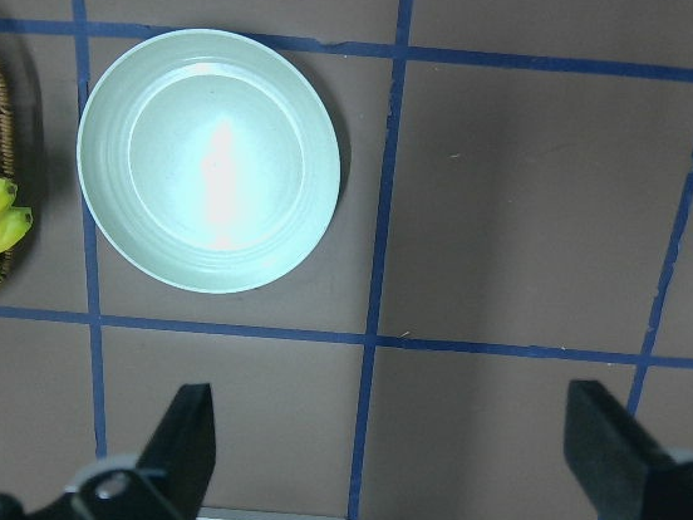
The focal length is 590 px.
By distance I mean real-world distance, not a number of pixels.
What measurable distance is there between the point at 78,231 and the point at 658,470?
0.46 meters

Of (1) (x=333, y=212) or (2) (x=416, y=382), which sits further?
(2) (x=416, y=382)

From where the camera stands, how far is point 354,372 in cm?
51.5

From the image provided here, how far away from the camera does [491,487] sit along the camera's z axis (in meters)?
0.55

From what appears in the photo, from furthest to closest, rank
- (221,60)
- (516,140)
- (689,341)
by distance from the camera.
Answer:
(689,341)
(516,140)
(221,60)

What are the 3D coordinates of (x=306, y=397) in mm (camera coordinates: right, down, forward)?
(-35, 122, 523)

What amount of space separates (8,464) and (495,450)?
454 millimetres

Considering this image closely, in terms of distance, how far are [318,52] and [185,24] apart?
98 millimetres

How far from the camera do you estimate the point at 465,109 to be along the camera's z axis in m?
0.44

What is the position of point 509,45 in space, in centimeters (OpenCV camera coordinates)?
(11.9, -15.7, 42.7)

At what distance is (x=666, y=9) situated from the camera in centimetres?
41.8

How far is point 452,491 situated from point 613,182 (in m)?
0.31

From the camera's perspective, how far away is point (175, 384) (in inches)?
20.51

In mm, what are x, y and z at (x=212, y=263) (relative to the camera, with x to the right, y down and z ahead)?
(-107, 2, 469)

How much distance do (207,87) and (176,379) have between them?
25.3cm

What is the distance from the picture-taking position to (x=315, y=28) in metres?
0.42

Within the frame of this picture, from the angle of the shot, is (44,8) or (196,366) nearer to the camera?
(44,8)

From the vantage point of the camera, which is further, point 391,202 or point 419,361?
point 419,361

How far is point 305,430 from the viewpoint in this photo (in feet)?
1.75

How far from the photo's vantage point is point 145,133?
1.450 feet

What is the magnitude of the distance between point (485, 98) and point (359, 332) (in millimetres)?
214

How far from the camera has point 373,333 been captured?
0.50 metres

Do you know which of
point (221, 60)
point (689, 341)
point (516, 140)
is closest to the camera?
point (221, 60)
